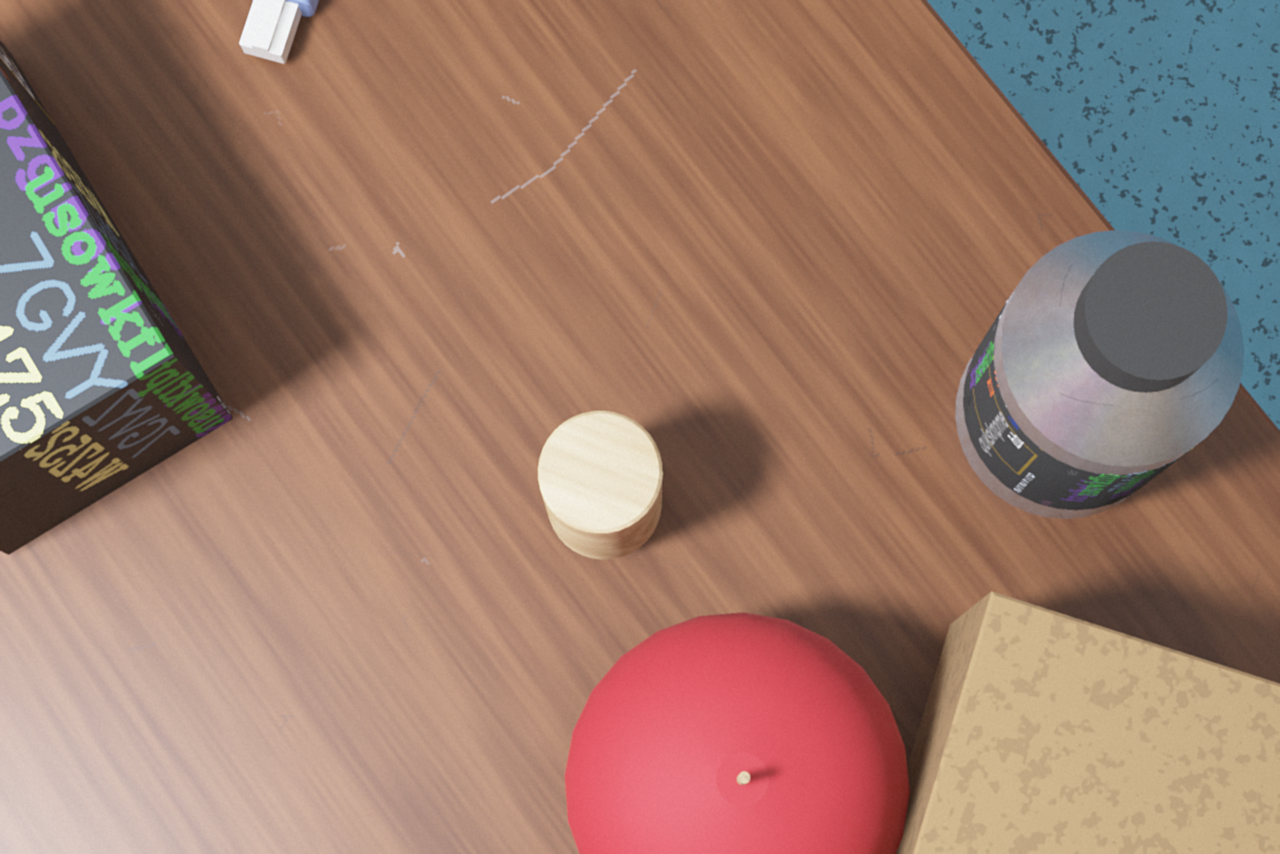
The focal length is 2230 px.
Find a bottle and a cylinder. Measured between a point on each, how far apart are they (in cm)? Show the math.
Bottle: at (1099, 374), depth ≈ 48.0 cm
Cylinder: at (601, 484), depth ≈ 52.8 cm
Gap in the image plane ≈ 11.1 cm
Depth gap = 52.8 - 48.0 = 4.8 cm
Total distance = sqrt(gap in the image plane^2 + depth gap^2) = sqrt(11.1^2 + 4.8^2) = 12.1 cm
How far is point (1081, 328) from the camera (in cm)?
47.5
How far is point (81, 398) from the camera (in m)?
0.51
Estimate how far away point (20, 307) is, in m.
0.51
